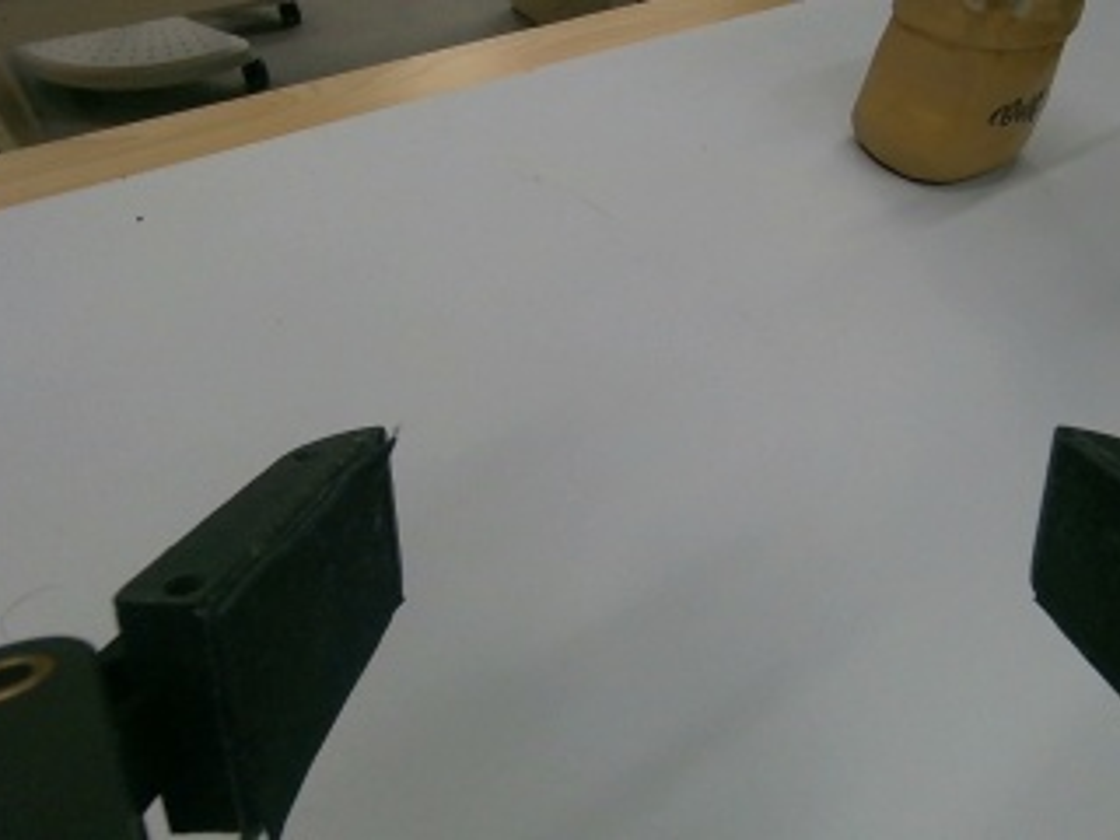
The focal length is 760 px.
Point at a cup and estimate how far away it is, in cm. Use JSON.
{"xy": [960, 85], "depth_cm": 31.0}
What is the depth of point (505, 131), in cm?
36.4
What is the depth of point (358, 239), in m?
0.304
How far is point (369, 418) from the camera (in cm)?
24.1
